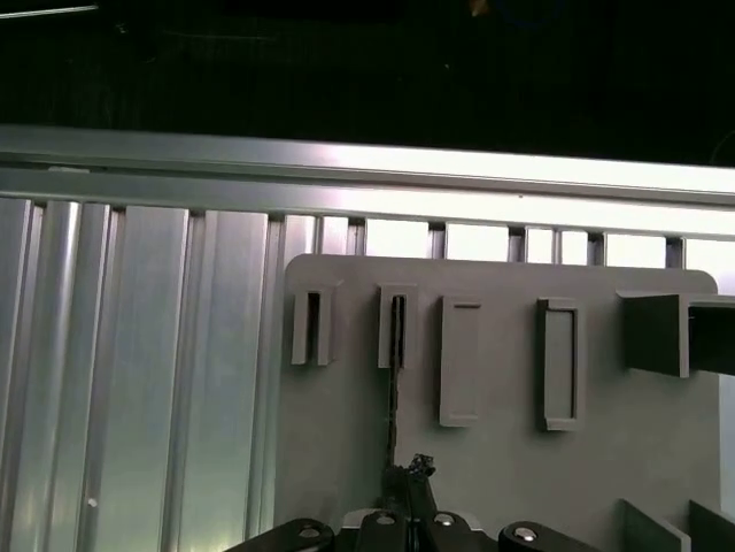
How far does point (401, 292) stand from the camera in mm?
192

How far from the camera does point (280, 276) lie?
8.63 inches

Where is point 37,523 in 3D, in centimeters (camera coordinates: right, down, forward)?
(-15.6, 11.4, 21.3)

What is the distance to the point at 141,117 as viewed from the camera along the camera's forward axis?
3.279ft

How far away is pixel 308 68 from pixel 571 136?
60.7 centimetres

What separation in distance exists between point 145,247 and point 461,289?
15.2cm

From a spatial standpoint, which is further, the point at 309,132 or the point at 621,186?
the point at 309,132

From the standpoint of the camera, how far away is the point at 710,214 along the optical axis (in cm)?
22.6

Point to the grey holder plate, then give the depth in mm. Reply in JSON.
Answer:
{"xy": [346, 460], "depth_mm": 211}

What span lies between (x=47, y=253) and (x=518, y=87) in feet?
3.38

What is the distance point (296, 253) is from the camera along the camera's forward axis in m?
0.22

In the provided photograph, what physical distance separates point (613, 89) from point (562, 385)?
106.3 centimetres

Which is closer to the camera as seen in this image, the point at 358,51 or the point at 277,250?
the point at 277,250

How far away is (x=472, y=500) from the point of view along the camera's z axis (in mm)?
210

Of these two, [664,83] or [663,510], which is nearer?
[663,510]

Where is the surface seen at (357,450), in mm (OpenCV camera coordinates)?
(-4, 78, 211)

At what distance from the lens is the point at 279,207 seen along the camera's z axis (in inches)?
8.68

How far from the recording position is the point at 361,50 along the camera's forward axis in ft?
3.33
